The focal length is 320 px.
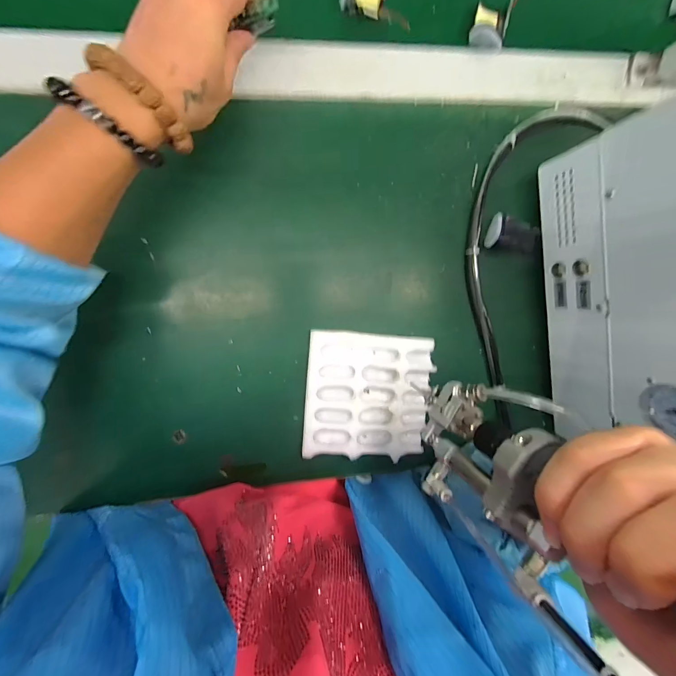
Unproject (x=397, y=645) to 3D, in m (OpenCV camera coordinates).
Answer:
(0.036, 0.191, 0.210)

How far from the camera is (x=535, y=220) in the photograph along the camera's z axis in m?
0.354

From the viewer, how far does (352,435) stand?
0.340m

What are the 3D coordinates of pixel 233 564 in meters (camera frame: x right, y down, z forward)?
(-0.073, 0.155, 0.224)

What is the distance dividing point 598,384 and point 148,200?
0.463m

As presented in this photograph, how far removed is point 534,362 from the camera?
38.3 cm

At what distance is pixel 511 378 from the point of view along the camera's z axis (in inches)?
15.55

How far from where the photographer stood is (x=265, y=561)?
26.2cm

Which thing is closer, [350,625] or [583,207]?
[350,625]

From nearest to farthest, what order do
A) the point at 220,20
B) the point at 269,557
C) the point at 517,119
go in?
the point at 220,20, the point at 269,557, the point at 517,119

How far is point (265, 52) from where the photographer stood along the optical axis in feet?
0.962

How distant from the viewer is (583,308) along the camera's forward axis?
32.1cm

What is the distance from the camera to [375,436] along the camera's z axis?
0.360m

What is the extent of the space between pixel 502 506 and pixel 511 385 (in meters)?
0.254

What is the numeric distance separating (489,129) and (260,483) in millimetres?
450

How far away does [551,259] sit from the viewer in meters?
0.347

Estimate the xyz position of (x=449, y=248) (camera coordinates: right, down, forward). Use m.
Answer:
(0.123, -0.100, 0.356)

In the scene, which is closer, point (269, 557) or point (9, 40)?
point (269, 557)

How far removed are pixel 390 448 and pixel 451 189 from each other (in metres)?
0.287

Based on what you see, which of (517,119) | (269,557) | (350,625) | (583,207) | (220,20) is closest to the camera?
(220,20)

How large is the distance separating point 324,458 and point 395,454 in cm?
7.9

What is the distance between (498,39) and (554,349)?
1.100 ft

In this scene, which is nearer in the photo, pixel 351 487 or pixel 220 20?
pixel 220 20
